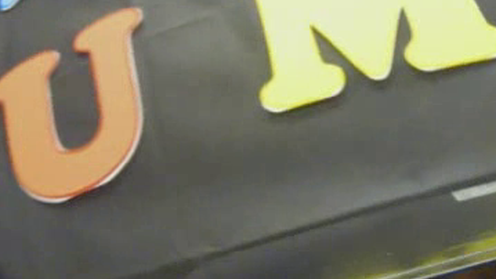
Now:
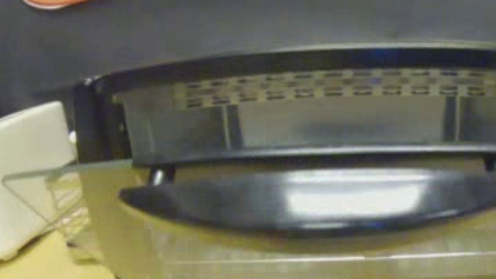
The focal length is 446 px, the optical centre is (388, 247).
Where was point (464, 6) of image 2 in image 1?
[475, 121]
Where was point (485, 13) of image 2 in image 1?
out of view
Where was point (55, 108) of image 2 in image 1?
out of view
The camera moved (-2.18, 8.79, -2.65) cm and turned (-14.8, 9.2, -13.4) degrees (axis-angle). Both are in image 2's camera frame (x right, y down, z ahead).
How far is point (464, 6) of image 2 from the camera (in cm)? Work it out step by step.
Match in image 1: (475, 121)
Lens distortion: too large to triangulate
Estimated depth ≈ 54.5 cm
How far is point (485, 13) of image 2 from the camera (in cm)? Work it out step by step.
Match in image 1: out of view, so can't triangulate
Estimated depth ≈ 55.2 cm
